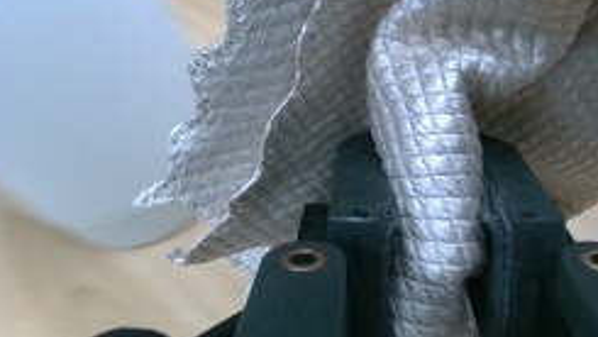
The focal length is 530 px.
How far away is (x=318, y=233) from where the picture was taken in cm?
8.9

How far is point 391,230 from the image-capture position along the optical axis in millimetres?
77

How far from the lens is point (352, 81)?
88mm

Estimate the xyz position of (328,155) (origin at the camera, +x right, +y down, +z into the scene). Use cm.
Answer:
(0.6, -0.2, 9.7)

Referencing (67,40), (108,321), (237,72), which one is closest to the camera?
(237,72)

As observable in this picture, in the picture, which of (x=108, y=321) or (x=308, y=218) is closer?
(x=308, y=218)

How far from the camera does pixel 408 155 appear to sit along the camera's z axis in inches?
3.06

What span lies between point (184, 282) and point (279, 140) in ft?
0.417

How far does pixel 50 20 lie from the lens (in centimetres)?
13.7

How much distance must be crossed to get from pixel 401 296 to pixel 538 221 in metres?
0.023

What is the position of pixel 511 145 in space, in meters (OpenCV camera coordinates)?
(0.037, -0.004, 0.088)

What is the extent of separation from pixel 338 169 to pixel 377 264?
0.019m

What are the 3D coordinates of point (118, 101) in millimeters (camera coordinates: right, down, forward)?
(-52, -20, 164)

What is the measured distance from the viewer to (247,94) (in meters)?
0.093

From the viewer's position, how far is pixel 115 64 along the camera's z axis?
0.518 feet

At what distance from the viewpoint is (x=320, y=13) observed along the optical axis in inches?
3.10

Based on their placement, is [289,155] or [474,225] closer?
[474,225]

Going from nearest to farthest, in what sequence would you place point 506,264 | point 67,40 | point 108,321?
1. point 506,264
2. point 67,40
3. point 108,321

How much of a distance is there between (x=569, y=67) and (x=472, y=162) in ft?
0.074

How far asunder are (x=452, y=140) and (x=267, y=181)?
0.037 meters

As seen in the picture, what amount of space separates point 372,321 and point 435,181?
2.2 cm

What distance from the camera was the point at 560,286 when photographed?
0.210ft

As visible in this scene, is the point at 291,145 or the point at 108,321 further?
the point at 108,321
